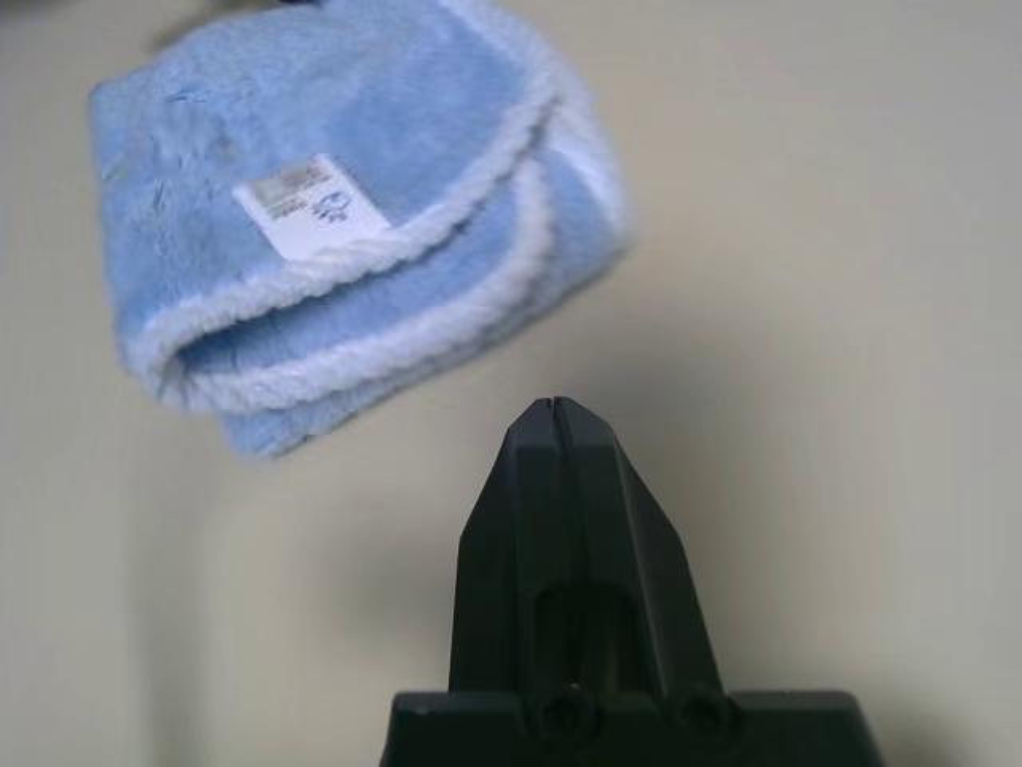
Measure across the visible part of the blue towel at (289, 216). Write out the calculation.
Physical size: about 12.7 cm
Endpoints: (113, 307), (572, 72)
Size in pixels = sqrt((572 - 113)^2 + (307 - 72)^2) = 516 px
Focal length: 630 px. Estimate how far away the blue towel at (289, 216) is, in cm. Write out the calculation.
Depth = focal length * physical size / size in pixels = 630 * 12.7 / 516 = 15.5 cm
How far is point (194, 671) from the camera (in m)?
0.14
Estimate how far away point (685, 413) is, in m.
0.15
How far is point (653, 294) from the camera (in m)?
0.17
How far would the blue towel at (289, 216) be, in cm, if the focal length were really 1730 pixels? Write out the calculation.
Depth = focal length * physical size / size in pixels = 1730 * 12.7 / 516 = 42.6 cm
